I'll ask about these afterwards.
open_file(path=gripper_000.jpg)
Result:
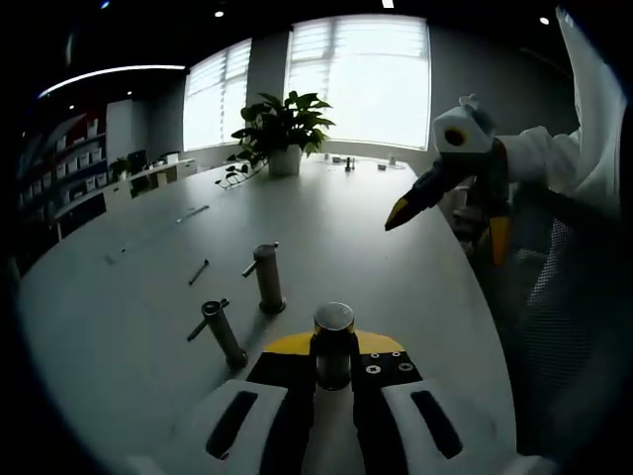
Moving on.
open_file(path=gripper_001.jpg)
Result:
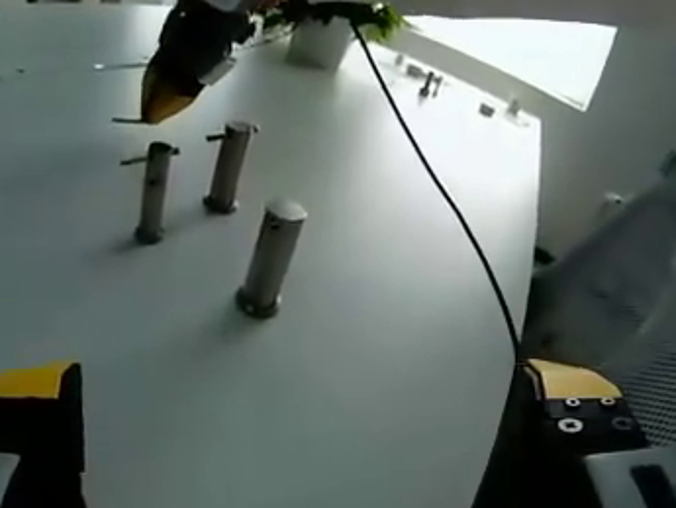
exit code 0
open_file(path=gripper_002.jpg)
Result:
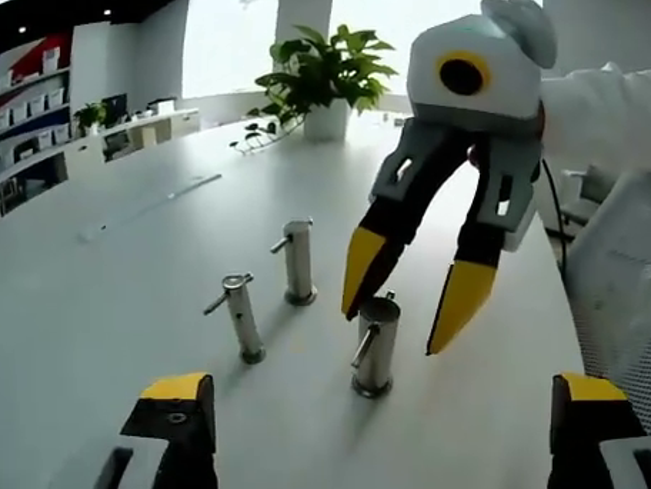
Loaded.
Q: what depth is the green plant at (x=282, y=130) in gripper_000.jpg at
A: 68.9 centimetres from the camera.
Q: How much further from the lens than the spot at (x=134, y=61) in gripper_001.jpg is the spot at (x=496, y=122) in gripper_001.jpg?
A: My estimate is 60.4 centimetres.
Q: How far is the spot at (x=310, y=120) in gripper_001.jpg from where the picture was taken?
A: 53.2 centimetres, roughly.
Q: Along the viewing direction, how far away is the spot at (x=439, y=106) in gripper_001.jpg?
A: The spot at (x=439, y=106) in gripper_001.jpg sits about 96.5 centimetres away.
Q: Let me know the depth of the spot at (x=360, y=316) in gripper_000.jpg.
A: Approximately 19.3 centimetres.
